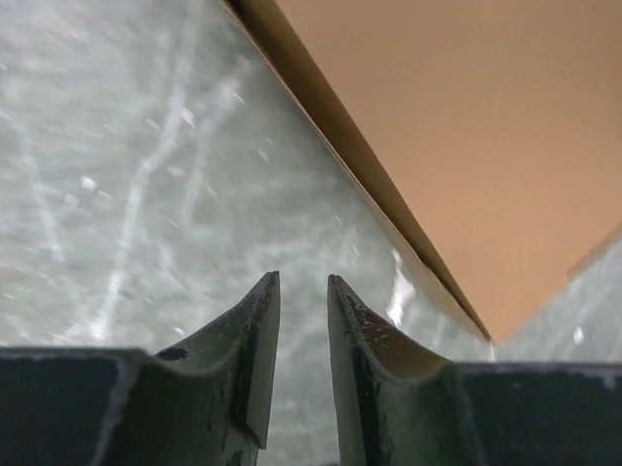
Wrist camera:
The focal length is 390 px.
1. Depth reading at the surface at x=329, y=100, in millimetres? Leave out the unit.
188
2. The surface at x=160, y=94 or the surface at x=420, y=14: which one is nearer the camera?
surface at x=420, y=14
3. How far is the surface at x=373, y=126 from me, looking through this camera, in millimetres? Leave out the unit.
188
4. Where along the depth axis is the surface at x=565, y=33, counting from the camera, in millimetres? Leave out the unit.
208
